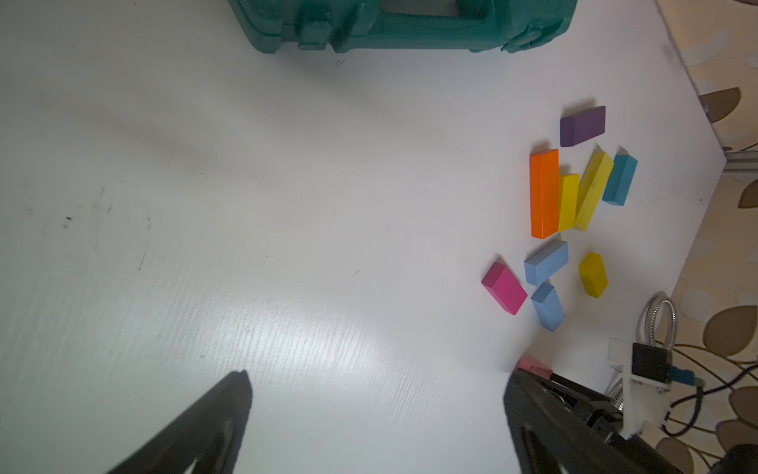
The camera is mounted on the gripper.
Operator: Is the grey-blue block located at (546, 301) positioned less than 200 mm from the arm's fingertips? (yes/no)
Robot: No
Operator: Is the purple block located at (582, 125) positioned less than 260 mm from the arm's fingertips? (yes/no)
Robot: No
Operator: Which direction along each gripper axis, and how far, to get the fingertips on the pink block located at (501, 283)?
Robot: Right 133 mm; down 84 mm; forward 171 mm
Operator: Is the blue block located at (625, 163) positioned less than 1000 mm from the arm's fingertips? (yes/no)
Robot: Yes
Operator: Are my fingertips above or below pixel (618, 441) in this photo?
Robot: Above
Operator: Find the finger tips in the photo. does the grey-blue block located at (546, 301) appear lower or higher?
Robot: Higher
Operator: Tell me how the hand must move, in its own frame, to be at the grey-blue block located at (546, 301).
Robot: Right 210 mm; down 130 mm; forward 198 mm
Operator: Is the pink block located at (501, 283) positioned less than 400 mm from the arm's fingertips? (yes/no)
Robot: Yes
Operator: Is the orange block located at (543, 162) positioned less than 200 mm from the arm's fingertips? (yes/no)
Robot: No
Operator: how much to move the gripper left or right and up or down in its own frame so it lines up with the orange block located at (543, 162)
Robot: Right 173 mm; up 28 mm
